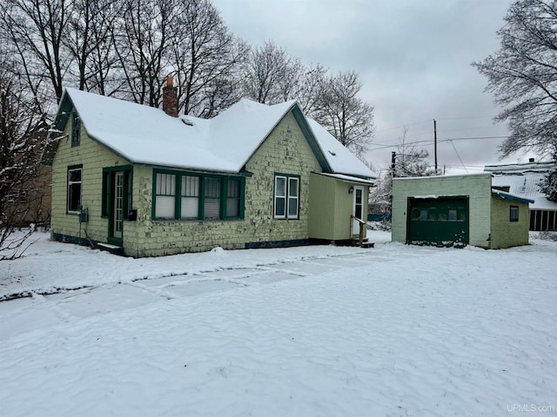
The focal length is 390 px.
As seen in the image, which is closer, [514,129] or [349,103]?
[514,129]

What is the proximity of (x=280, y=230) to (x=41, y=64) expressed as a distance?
703 inches

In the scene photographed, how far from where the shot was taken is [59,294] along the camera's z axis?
7094mm

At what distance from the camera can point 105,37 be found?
22.7 meters

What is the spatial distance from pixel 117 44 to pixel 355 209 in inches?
736

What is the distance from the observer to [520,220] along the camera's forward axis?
19.1 m

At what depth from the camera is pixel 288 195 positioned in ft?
52.0

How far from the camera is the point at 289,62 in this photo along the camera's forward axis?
32031 millimetres

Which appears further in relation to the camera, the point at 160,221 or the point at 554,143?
the point at 554,143

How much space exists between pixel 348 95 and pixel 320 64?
3.65 metres

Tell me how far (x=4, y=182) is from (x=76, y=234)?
25.2ft

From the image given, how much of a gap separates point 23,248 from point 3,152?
794cm

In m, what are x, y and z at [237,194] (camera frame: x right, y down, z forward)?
(-1.51, -0.52, 14.14)

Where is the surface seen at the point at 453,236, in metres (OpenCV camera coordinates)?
(7.77, 1.25, 17.19)

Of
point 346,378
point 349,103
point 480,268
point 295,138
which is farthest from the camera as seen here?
point 349,103

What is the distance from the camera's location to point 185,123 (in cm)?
1617

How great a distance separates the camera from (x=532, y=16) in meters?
17.6

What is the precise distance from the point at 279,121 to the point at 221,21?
15407mm

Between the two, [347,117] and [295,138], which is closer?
[295,138]

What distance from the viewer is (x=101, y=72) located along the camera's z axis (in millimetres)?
23781

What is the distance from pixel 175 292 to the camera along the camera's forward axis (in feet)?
24.0

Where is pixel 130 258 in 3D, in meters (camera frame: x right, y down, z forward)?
(-4.20, 1.43, 11.05)

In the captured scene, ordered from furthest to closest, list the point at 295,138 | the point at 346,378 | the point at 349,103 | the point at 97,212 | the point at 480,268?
the point at 349,103
the point at 295,138
the point at 97,212
the point at 480,268
the point at 346,378
